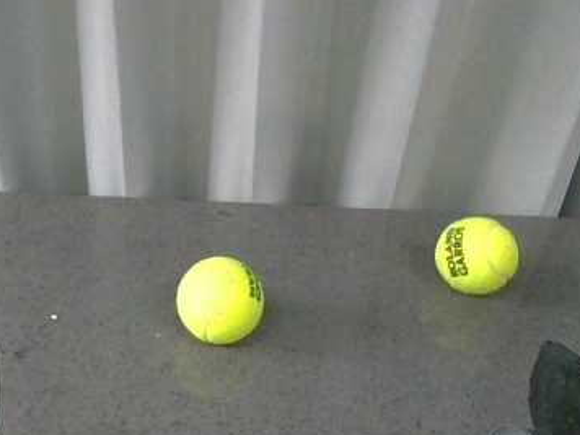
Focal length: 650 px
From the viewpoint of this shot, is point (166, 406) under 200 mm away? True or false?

false

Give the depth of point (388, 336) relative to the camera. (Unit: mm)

548 mm

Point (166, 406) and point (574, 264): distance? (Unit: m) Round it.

0.45 m

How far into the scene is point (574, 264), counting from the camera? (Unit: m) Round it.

0.69 m

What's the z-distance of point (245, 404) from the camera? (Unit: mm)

457 mm

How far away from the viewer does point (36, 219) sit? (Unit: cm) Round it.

63 cm

